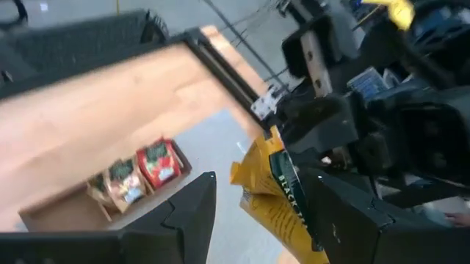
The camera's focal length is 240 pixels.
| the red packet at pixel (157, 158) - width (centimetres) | 6.9 |
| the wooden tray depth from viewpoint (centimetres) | 35.8 |
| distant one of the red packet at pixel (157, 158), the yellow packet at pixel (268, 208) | red packet |
